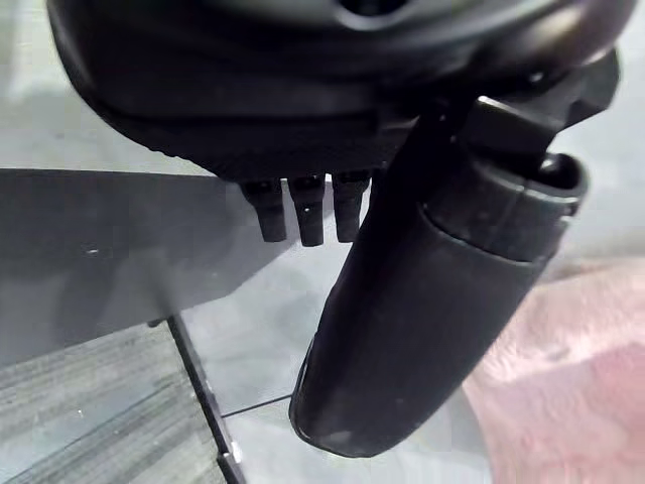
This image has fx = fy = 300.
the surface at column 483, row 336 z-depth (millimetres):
62
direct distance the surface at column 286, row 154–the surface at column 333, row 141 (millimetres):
12
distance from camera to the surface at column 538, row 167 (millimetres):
48
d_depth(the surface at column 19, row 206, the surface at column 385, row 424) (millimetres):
59
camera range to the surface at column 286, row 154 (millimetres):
69
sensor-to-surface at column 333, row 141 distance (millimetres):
64
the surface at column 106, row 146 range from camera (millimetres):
143
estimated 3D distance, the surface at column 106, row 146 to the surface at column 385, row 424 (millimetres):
165
